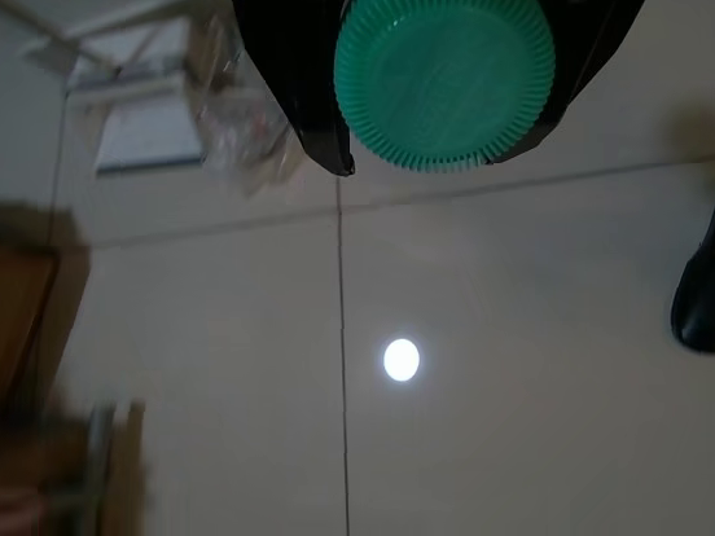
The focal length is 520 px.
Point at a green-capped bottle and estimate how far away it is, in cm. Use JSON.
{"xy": [443, 73], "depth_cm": 6.7}
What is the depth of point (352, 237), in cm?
66.9
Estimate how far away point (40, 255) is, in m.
0.84
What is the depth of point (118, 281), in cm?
81.6
